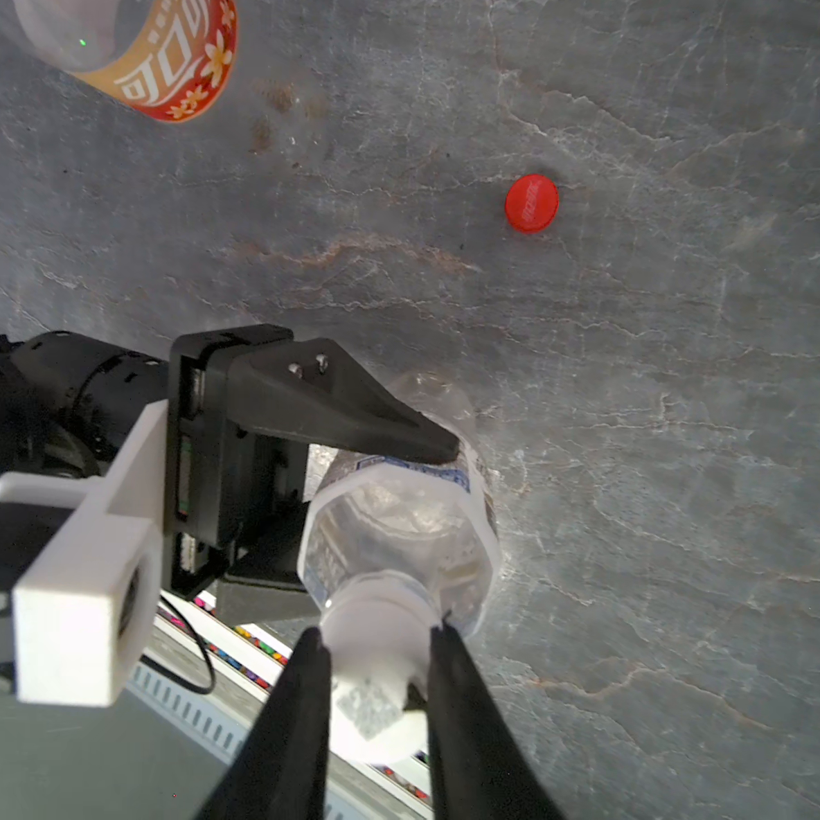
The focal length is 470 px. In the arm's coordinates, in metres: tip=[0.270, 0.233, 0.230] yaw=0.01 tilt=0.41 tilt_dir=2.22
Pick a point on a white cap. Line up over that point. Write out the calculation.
White cap: pixel (377, 622)
Going straight down, the gripper lands at: (377, 658)
Offset right in the image ≈ -0.002 m
Offset up in the image ≈ 0.004 m
Image right, in the arm's axes = (cos(yaw), sin(yaw)) = (cos(0.01), sin(0.01)) = (1.000, 0.010)
Image up, in the arm's axes = (-sin(yaw), cos(yaw)) = (-0.010, 1.000)
Move = offset right × image right + offset up × image up = -0.002 × (1.000, 0.010) + 0.004 × (-0.010, 1.000) = (-0.002, 0.004) m
Goal = tip + move = (0.270, 0.233) + (-0.002, 0.004) = (0.268, 0.237) m
Distance to move = √((-0.002)² + 0.004²) = 0.004 m
Already lined up (within 0.02 m)? 0.004 < 0.02, so yes
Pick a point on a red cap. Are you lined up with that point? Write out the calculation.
Red cap: pixel (534, 194)
Going straight down, the gripper lands at: (377, 658)
Offset right in the image ≈ 0.037 m
Offset up in the image ≈ 0.130 m
Image right, in the arm's axes = (cos(yaw), sin(yaw)) = (cos(0.01), sin(0.01)) = (1.000, 0.010)
Image up, in the arm's axes = (-sin(yaw), cos(yaw)) = (-0.010, 1.000)
Move = offset right × image right + offset up × image up = 0.037 × (1.000, 0.010) + 0.130 × (-0.010, 1.000) = (0.036, 0.130) m
Goal = tip + move = (0.270, 0.233) + (0.036, 0.130) = (0.306, 0.363) m
Distance to move = √(0.036² + 0.130²) = 0.135 m
Lined up (within 0.02 m)? 0.135 ≥ 0.02, so no
